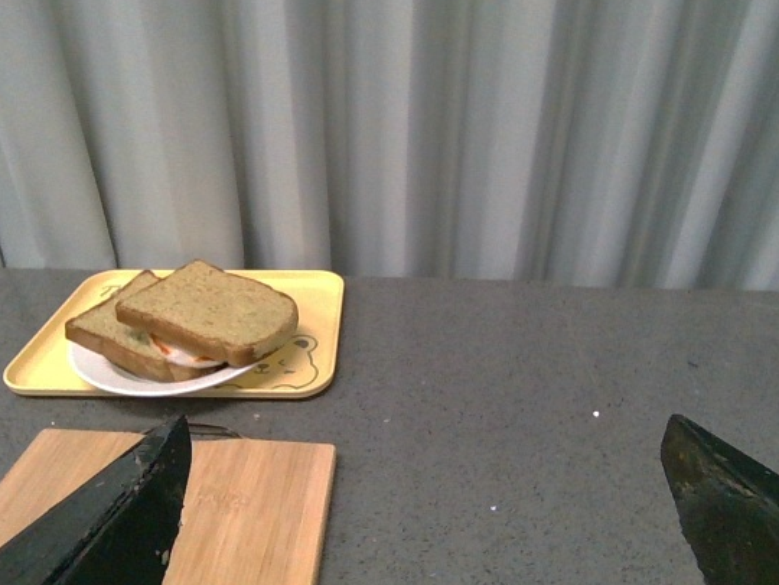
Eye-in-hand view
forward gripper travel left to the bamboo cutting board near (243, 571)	14.8 cm.
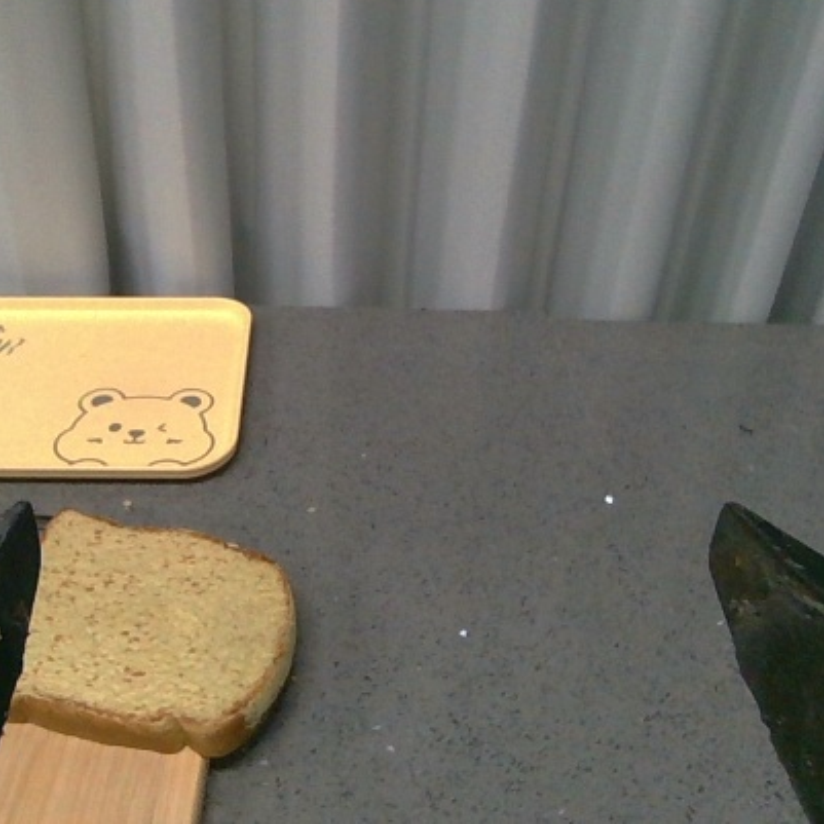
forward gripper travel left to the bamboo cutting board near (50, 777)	12.6 cm.
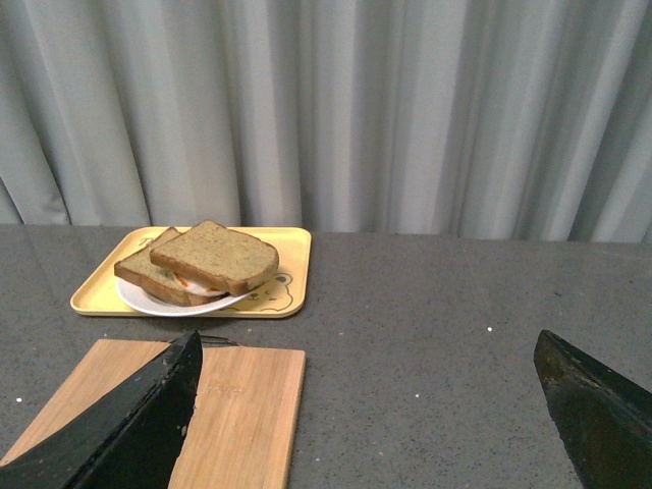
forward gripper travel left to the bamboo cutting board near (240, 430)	15.7 cm.
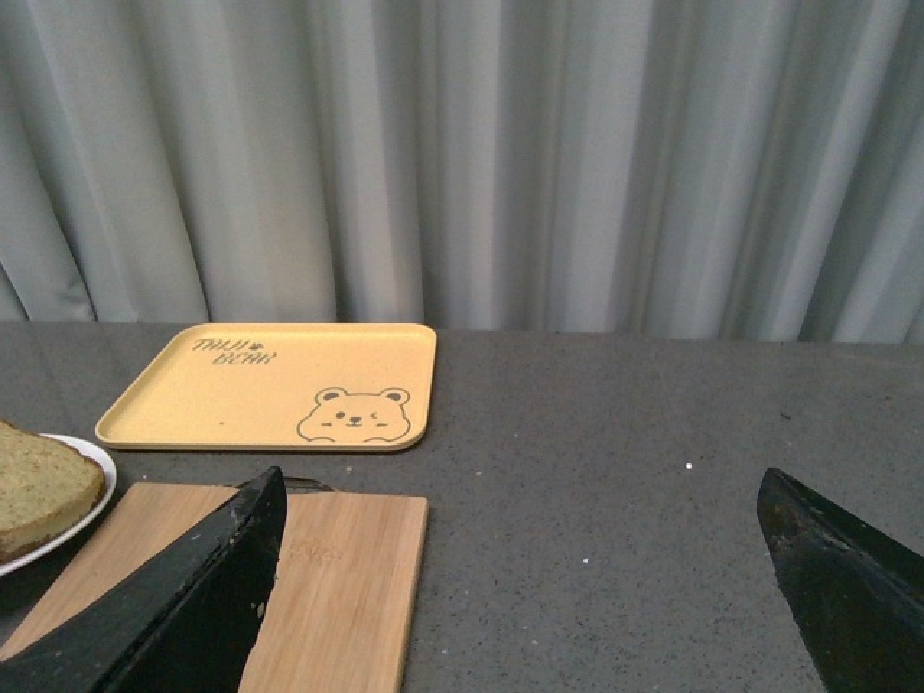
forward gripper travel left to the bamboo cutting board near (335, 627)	14.4 cm.
